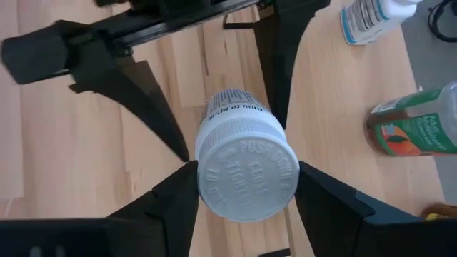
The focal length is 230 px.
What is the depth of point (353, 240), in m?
0.063
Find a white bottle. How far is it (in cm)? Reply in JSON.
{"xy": [245, 175], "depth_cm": 9.3}
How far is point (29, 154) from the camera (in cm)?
33.2
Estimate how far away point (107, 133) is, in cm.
35.5
